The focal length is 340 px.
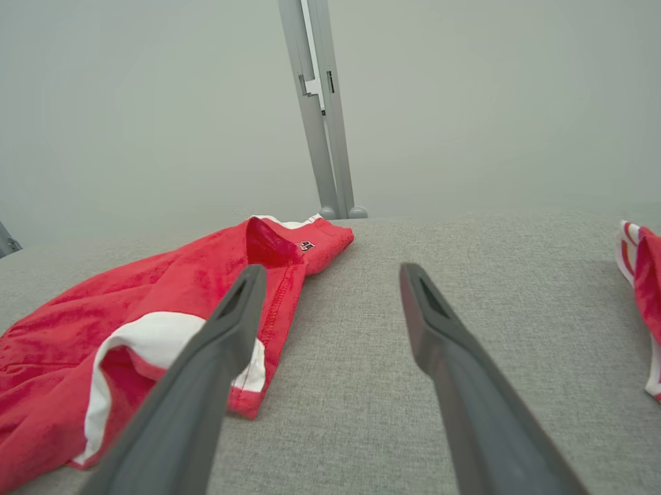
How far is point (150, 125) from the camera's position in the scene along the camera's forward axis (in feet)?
2.319

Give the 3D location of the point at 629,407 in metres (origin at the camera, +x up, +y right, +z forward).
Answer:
(-0.082, 0.153, 0.172)

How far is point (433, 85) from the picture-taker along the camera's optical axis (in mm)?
561

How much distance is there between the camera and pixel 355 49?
55.5 centimetres

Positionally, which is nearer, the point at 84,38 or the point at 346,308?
the point at 346,308

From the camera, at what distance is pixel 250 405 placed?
0.630 feet

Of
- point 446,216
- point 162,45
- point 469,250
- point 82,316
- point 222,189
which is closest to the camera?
point 82,316

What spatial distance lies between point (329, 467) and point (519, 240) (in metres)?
0.250

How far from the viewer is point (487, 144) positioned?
0.595m

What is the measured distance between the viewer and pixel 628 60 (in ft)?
1.613

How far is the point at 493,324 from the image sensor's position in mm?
230

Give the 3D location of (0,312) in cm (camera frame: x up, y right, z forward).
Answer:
(-7.1, -36.0, 35.0)

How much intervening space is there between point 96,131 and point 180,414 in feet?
2.907

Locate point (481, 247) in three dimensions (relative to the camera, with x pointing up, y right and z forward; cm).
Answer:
(0.0, 13.6, 30.9)

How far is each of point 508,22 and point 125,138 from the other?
2.493 feet

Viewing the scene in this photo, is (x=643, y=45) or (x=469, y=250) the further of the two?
(x=643, y=45)

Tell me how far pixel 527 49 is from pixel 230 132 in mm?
532

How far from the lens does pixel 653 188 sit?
1.901 feet

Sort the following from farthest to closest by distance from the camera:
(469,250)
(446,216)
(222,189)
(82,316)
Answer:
1. (222,189)
2. (446,216)
3. (469,250)
4. (82,316)

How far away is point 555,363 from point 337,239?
0.187m

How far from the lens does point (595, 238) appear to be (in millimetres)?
295

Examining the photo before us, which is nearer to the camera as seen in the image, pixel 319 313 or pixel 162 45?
pixel 319 313

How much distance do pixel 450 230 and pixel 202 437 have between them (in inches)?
12.77
